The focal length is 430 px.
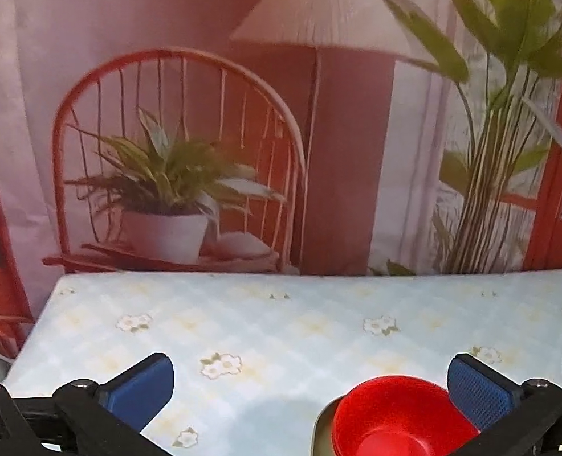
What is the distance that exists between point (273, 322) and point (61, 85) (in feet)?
1.356

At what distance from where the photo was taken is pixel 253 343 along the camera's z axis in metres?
0.436

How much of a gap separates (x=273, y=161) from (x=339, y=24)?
195 millimetres

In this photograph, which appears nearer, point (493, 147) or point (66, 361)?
point (66, 361)

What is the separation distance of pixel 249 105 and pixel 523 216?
432 mm

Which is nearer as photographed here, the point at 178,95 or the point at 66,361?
the point at 66,361

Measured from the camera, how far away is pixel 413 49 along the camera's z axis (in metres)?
0.482

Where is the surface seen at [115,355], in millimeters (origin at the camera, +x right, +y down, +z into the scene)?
(-177, 132, 410)

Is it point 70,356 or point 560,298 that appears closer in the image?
point 70,356

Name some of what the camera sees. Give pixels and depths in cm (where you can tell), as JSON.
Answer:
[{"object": "table", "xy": [317, 328], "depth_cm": 46.2}, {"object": "gold-olive dish", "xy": [323, 442]}]

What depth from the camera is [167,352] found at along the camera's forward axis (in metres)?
0.420

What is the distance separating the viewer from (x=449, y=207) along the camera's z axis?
1.896 feet

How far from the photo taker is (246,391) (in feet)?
1.231

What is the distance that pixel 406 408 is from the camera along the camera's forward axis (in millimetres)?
296

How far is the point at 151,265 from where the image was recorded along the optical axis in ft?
2.021

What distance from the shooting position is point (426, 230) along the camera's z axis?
0.595m

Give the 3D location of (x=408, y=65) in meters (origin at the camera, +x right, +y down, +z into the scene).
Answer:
(0.157, -0.208, 0.491)

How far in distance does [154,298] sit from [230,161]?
20.0cm
